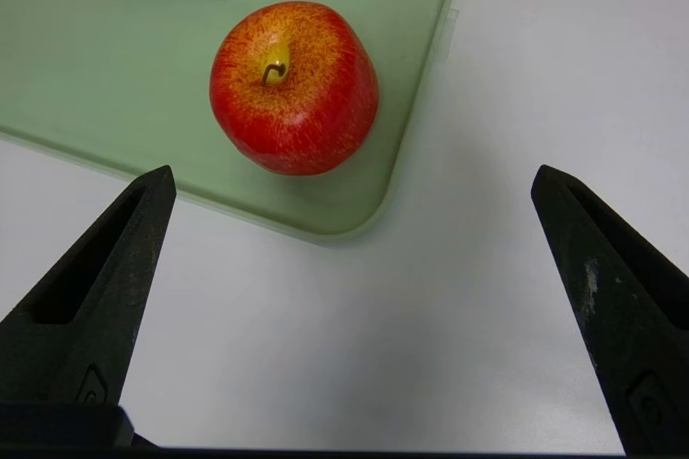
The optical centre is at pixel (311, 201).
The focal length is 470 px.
### What are the coordinates, in m, of the apple in a camera-centered frame with axes x right, y down, z forward?
(-0.008, -0.055, 0.200)

